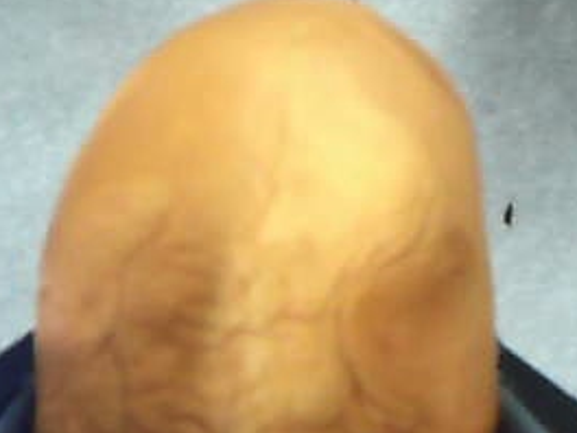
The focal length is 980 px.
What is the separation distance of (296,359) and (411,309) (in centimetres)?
1.2

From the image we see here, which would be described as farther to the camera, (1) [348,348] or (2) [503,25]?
(2) [503,25]

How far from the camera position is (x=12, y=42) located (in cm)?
27.0

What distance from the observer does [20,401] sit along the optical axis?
10.8 centimetres

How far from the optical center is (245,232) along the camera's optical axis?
90 millimetres

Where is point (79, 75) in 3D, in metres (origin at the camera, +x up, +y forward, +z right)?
(0.039, 0.268, -0.057)

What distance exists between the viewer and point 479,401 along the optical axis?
10.4cm

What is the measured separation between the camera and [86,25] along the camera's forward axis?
26.7cm

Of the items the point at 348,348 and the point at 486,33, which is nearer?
the point at 348,348

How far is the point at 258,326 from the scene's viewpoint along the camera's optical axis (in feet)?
0.293

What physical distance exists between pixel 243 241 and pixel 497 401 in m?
0.040

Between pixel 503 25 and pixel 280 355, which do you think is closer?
pixel 280 355

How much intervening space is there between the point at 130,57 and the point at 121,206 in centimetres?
18.0

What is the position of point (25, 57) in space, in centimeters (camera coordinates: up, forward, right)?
(4.4, 27.0, -7.3)

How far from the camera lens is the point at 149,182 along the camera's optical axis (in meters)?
0.093

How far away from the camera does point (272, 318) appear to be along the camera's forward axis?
0.089 m

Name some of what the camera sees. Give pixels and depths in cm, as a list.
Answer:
- potato [267,318]: 8.9 cm
